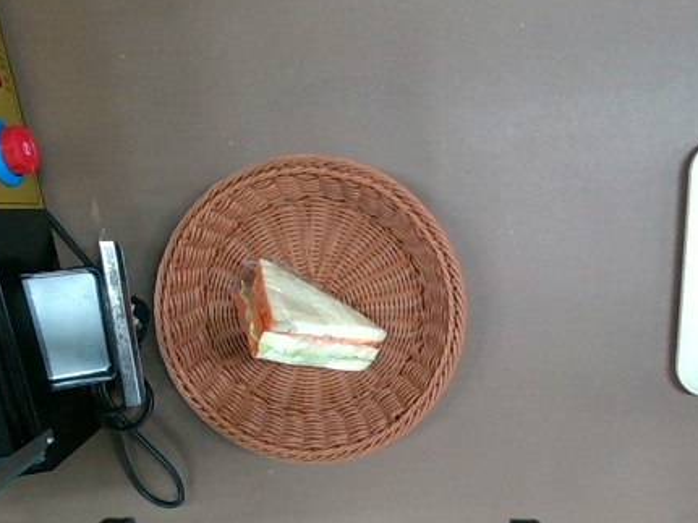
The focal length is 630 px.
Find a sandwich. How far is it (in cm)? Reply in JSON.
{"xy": [297, 326], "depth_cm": 52.8}
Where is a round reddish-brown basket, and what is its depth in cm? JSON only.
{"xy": [329, 217], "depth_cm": 61.3}
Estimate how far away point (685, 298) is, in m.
0.649
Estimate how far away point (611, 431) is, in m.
0.679
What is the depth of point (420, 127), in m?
0.613
